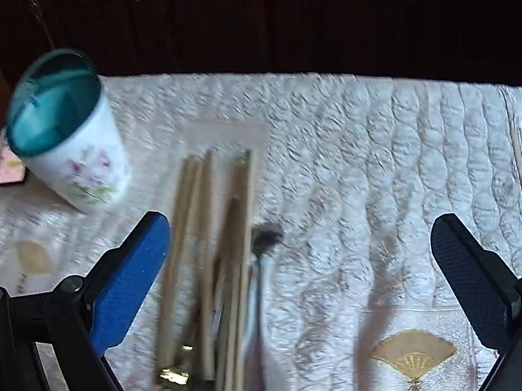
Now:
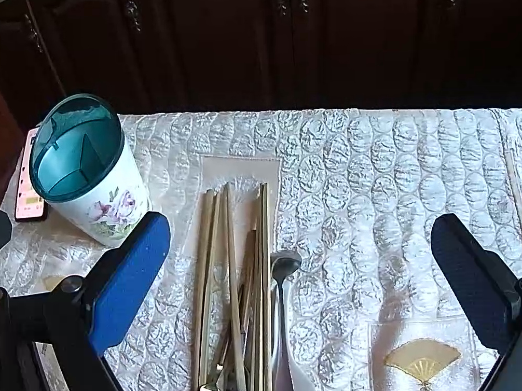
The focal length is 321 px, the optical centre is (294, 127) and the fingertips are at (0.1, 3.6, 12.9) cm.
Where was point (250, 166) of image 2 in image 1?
[236, 130]
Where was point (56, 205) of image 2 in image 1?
[27, 162]
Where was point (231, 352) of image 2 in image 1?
[200, 333]
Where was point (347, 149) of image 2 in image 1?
[341, 116]
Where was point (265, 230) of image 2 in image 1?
[248, 199]
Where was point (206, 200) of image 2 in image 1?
[188, 166]
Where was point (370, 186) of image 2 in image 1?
[365, 158]
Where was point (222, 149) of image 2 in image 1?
[208, 112]
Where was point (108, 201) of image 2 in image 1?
[81, 159]
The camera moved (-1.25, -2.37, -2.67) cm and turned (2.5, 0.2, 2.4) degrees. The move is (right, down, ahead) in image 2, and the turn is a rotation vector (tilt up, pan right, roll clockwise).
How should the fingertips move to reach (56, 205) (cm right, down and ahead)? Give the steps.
In image 1: (27, 162)
Lens distortion: too large to triangulate
Depth by eye ≈ 23.5 cm
Right of the camera ≈ -22.6 cm
Down from the camera ≈ 7.4 cm
From the fingertips = (right, down, depth) - fingertips = (-22.6, 7.4, 23.5) - (0.1, 3.6, 12.9) = (-22.7, 3.8, 10.6) cm
Is that point where the fingertips would close? no
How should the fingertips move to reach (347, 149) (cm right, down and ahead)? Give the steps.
In image 1: (341, 116)
Lens distortion: small
Corrected for the turn = (341, 116) rotated by (-2.5, -0.2, -2.4) degrees = (340, 128)
Shift in y = 128 - 149 = -21 px
Pixels from centre = 128 - 127 = 1 px
Depth = (focal length · move down - pixels from centre · move ahead) / shift = (321 · (-2.37) - 1 · (-2.67)) / (-21) = (-760.77 - (-2.67)) / (-21) = -758.1 / (-21) = 36.1 cm
Right of the camera = (x - centre x) · depth / focal length = (347 - 294) · 36.1 / 321 = 6.0 cm
Down from the camera = (y - centre y) · depth / focal length = (149 - 127) · 36.1 / 321 = 2.5 cm
From the fingertips = (right, down, depth) - fingertips = (6.0, 2.5, 36.1) - (0.1, 3.6, 12.9) = (5.9, -1.1, 23.2) cm
Is that point where the fingertips would close? no
